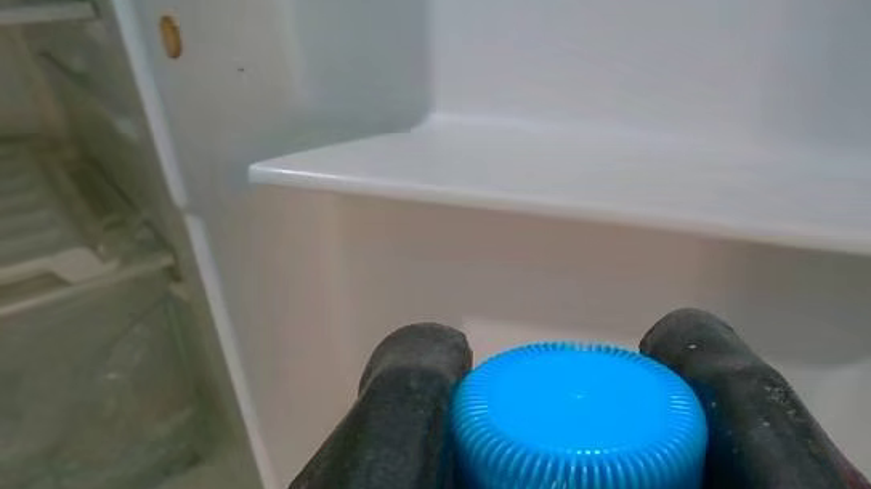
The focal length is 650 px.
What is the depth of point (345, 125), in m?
0.306
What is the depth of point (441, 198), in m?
0.261
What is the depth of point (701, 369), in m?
0.080
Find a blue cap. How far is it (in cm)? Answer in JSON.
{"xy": [583, 436], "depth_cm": 6.9}
